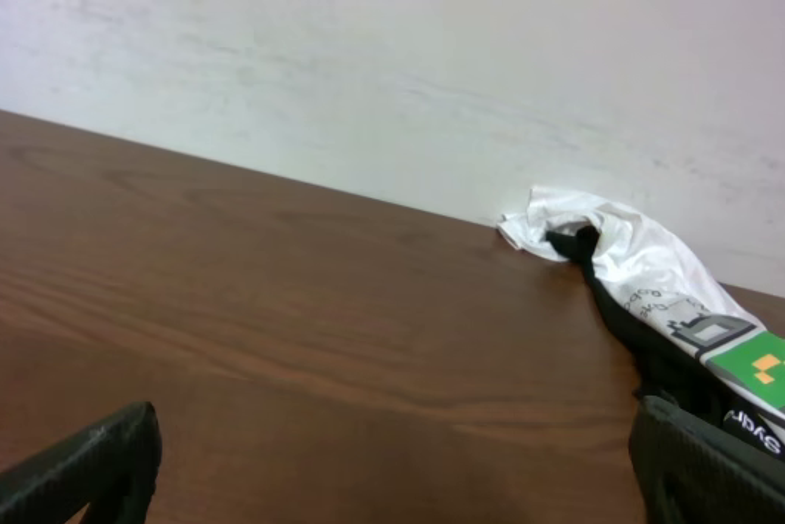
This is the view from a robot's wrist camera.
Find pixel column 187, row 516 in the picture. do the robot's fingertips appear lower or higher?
Higher.

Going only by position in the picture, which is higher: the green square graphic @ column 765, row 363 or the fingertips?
The green square graphic @ column 765, row 363.

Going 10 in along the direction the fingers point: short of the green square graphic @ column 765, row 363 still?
No.

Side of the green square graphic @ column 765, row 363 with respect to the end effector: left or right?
Right.

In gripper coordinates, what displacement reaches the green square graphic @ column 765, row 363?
Right 9.9 in / down 4.9 in / forward 7.7 in.

